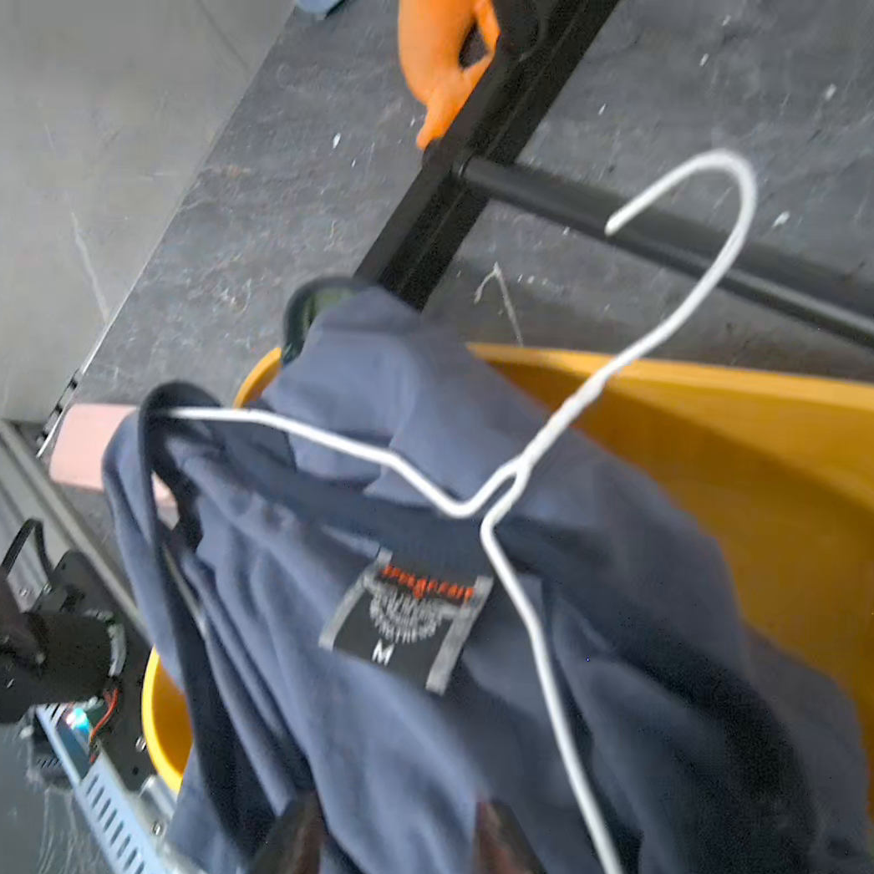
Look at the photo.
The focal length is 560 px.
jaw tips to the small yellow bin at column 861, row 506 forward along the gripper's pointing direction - 14.3 centimetres
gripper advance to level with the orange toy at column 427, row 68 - 41.1 centimetres
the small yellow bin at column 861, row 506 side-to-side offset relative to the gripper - right: 18.6 centimetres
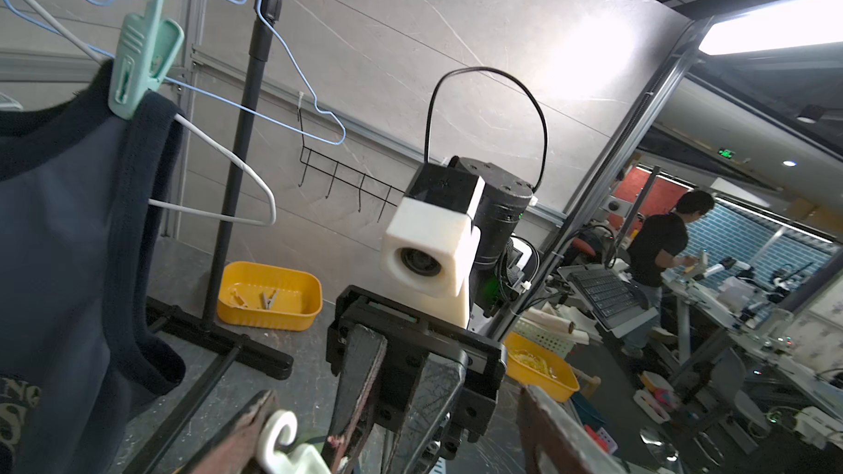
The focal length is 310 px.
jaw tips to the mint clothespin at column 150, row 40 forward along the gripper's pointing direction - 12.8 centimetres
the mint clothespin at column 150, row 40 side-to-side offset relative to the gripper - left: 13.2 centimetres
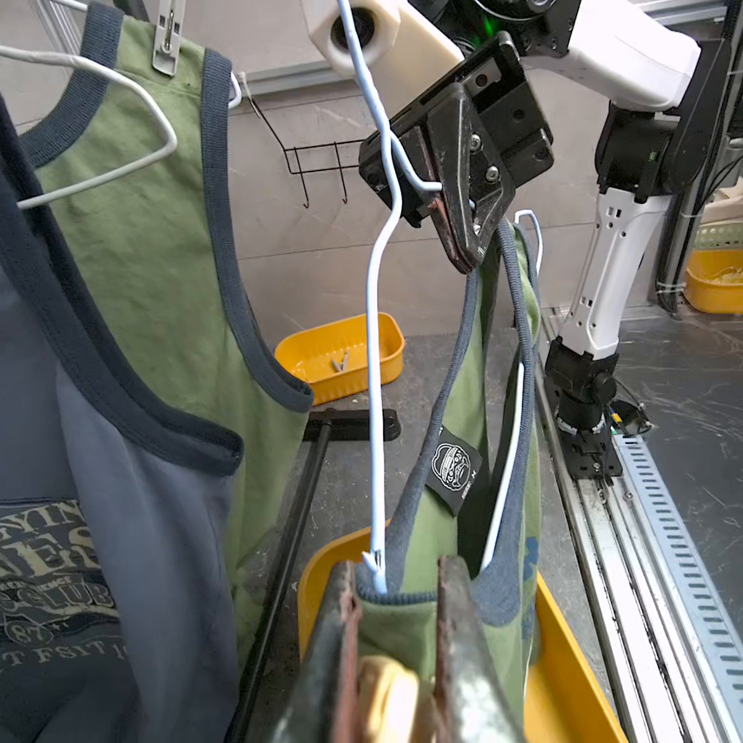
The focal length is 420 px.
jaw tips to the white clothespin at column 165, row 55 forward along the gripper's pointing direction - 23.6 centimetres
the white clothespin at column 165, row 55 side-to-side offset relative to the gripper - left: 13.9 centimetres
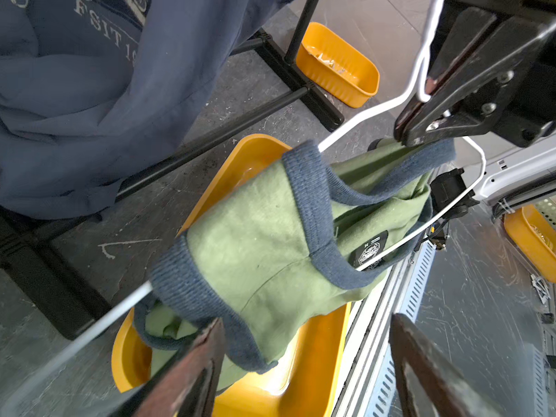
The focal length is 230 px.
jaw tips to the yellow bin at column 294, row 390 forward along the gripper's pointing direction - 11.1 centimetres
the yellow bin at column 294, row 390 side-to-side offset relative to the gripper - left: 1.7 centimetres
